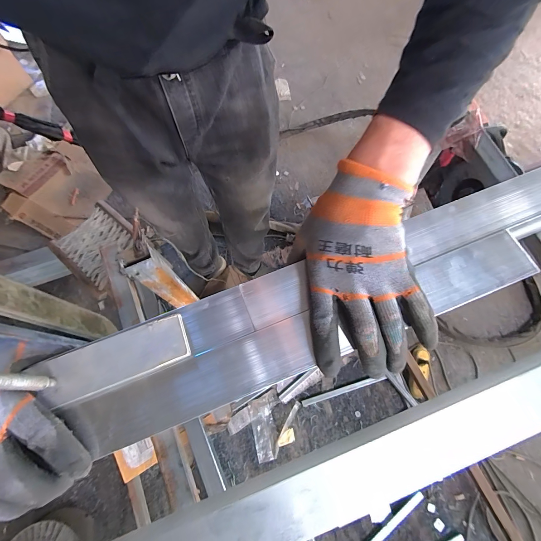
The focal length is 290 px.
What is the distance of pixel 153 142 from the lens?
50.6 cm

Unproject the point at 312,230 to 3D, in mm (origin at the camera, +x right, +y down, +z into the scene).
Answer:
(41, -39, 278)

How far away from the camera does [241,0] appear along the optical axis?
33.7cm

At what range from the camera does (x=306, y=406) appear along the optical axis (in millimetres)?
1060

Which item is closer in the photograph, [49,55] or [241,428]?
[49,55]

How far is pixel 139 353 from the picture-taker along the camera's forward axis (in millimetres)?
272

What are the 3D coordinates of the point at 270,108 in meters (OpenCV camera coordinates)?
(0.000, -0.310, 0.552)

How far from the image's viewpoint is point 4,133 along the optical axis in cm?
141.7

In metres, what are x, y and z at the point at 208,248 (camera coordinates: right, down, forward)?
(-0.227, -0.078, 1.047)

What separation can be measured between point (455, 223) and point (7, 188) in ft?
5.643

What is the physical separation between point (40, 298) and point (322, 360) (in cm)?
29.1

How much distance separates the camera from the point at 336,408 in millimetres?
1065

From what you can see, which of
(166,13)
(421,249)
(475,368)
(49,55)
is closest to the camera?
(166,13)

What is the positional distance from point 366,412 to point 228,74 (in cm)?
111.6

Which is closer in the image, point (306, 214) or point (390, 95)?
point (390, 95)

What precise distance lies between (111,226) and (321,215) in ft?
3.344

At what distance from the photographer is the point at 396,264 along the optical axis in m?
0.252

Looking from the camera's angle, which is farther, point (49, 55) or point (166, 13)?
point (49, 55)

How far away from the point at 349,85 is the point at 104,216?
4.925 ft

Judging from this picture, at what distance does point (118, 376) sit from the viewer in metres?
0.264

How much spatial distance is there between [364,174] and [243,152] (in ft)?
1.327

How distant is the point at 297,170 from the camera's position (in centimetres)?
143.1

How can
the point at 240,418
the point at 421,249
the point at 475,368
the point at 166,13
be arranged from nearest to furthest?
the point at 166,13 → the point at 421,249 → the point at 240,418 → the point at 475,368
